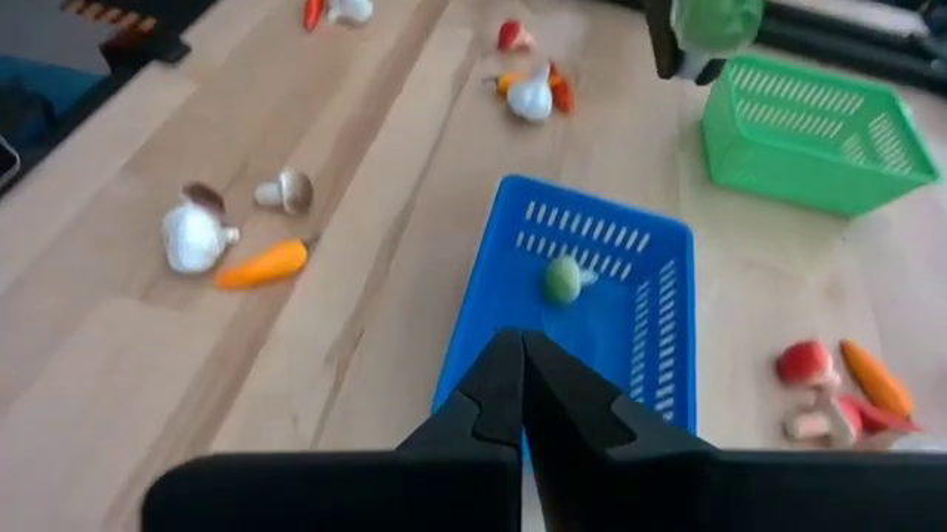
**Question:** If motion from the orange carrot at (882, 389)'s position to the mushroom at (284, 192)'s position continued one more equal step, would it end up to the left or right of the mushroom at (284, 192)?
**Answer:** left

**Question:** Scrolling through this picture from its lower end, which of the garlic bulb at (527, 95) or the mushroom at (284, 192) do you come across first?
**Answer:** the mushroom

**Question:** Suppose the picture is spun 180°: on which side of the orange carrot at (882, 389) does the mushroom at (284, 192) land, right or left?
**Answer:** right

